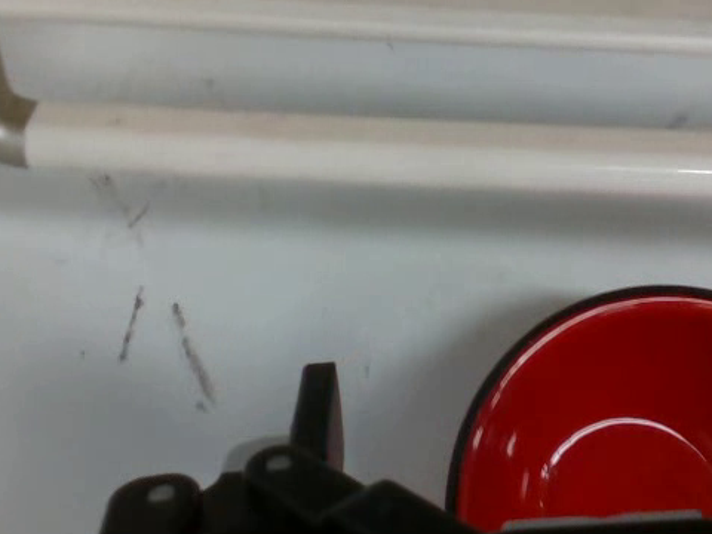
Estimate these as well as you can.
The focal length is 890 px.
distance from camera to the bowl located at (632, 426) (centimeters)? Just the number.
32.0

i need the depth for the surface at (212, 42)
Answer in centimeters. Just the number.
35.9

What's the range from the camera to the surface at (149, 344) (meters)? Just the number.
0.338

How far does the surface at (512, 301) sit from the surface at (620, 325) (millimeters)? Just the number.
54

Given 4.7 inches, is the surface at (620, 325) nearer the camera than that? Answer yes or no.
No

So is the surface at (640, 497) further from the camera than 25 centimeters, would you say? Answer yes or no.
Yes

